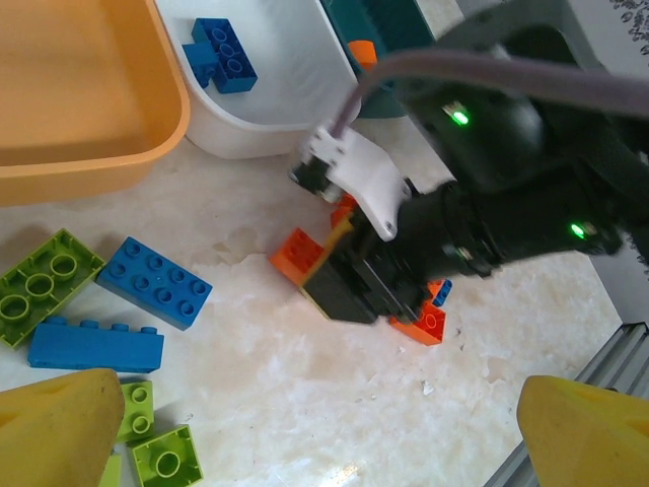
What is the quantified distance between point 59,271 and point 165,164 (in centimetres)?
11.2

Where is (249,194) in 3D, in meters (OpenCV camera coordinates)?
(-0.057, -0.044, 0.338)

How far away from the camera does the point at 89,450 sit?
0.082m

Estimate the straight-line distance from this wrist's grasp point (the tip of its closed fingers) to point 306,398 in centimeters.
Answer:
22.3

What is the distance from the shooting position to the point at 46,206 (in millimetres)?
252

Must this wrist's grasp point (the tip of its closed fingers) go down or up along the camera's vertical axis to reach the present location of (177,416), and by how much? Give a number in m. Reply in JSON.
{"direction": "down", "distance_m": 0.073}

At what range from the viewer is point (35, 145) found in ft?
0.849

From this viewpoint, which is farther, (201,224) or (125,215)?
(201,224)

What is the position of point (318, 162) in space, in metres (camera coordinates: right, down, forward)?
(0.001, -0.048, 0.227)

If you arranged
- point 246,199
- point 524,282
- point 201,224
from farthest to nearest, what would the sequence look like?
point 524,282 → point 246,199 → point 201,224

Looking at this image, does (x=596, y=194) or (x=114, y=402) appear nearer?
(x=114, y=402)

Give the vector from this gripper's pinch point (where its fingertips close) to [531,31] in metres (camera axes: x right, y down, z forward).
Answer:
(0.074, -0.109, 0.044)

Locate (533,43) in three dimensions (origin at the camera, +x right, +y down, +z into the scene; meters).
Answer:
(0.077, -0.072, 0.140)

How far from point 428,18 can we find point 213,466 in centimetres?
68.2

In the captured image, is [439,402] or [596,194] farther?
[439,402]

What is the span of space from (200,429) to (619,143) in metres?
0.268

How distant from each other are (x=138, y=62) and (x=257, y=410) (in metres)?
0.267

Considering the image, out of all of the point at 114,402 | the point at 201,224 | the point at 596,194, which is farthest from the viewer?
the point at 201,224

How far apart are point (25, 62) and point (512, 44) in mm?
307

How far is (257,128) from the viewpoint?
285mm

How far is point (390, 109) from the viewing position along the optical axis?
444mm

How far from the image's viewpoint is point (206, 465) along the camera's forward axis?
24.9cm

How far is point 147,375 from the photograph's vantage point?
0.250 m

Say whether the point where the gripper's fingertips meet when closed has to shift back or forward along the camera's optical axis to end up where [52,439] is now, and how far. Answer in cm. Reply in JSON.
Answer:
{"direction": "back", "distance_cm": 2.3}

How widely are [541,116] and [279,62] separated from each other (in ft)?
1.022

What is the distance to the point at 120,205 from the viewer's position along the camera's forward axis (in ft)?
0.908

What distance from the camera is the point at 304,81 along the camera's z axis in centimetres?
40.1
